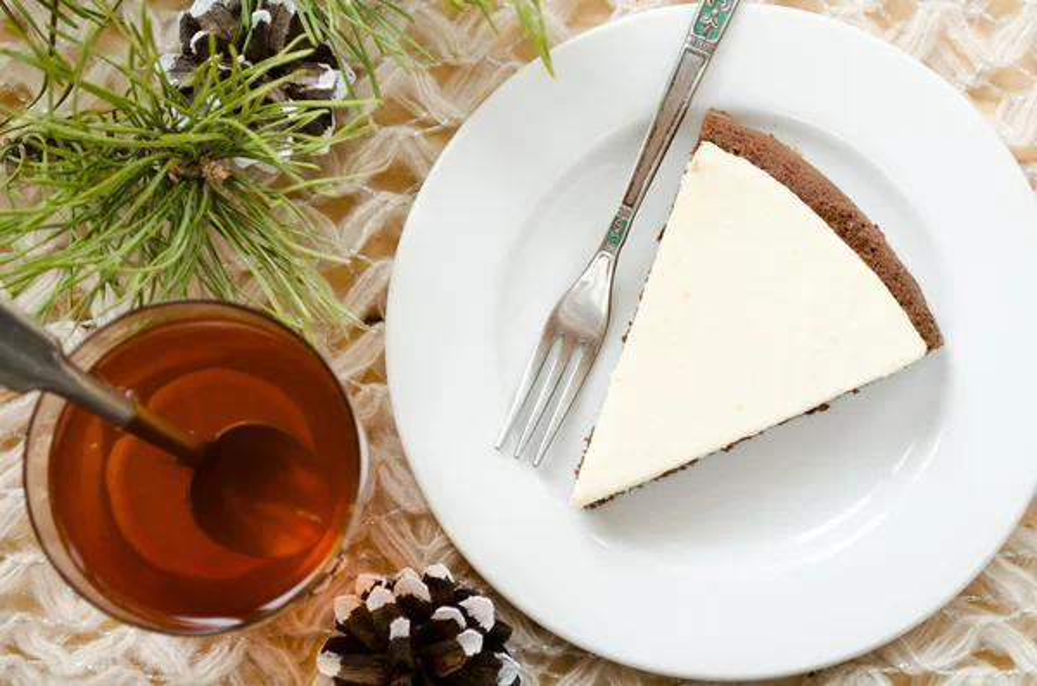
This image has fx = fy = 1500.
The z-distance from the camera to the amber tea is 39.2 centimeters.
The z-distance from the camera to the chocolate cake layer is 44.1 centimeters.
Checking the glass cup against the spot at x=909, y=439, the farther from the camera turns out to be the spot at x=909, y=439.
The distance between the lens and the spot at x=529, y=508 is 44.9 centimeters.
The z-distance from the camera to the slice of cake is 43.8 centimeters.
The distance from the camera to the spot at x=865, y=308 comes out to 43.3 centimeters.
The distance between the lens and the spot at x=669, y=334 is 44.4 centimeters.
